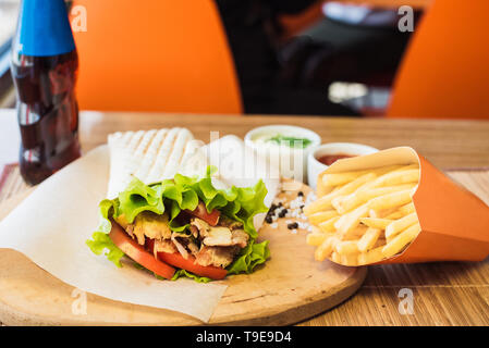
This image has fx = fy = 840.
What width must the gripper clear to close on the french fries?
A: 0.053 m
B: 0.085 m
B
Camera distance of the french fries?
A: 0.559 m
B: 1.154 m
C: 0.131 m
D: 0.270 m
A
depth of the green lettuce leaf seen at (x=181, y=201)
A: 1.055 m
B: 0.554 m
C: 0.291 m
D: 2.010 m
B
